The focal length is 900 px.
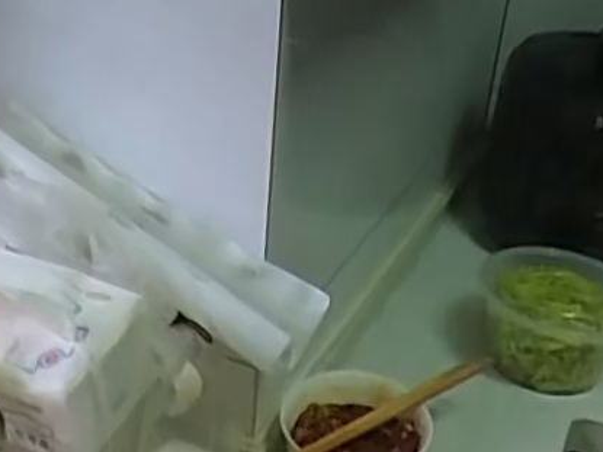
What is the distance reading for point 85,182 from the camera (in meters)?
0.705

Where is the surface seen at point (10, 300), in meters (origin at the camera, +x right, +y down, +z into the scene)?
(-0.167, 0.043, 0.527)

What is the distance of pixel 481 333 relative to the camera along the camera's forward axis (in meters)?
0.991

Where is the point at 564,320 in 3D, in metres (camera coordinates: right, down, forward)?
(0.267, 0.096, 0.898)

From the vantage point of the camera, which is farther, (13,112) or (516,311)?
(516,311)

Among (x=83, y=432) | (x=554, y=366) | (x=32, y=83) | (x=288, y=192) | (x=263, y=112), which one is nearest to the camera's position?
(x=83, y=432)

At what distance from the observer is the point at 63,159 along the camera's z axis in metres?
0.706

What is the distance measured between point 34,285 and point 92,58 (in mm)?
224

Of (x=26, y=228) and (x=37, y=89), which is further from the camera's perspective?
(x=37, y=89)

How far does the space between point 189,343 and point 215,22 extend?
22.6 cm

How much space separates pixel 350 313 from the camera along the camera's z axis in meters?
1.051

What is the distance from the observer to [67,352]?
531mm

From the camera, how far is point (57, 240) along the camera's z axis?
0.612 meters

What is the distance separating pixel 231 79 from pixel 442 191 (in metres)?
0.579

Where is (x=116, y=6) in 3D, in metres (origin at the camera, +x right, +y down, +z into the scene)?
(-0.134, -0.159, 0.663)

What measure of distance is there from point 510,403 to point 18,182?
534 millimetres

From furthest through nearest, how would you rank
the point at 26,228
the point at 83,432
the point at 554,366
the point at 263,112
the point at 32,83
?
the point at 554,366 → the point at 32,83 → the point at 263,112 → the point at 26,228 → the point at 83,432

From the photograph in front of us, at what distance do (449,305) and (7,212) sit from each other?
513 mm

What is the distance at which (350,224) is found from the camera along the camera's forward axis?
131.0 cm

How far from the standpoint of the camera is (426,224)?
3.687 feet

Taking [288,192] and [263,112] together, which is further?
[288,192]

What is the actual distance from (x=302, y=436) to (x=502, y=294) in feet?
0.953

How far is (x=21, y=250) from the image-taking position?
1.952 feet
